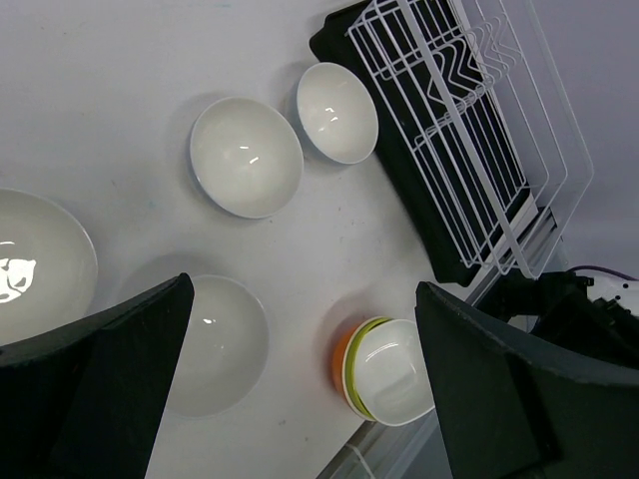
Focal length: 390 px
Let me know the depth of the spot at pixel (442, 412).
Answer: 4.6 in
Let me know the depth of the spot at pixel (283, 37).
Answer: 19.0 in
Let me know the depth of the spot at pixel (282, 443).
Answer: 16.7 in
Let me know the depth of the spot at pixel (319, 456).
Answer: 17.7 in
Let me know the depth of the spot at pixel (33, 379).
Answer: 2.7 in
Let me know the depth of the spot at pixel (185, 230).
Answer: 15.2 in
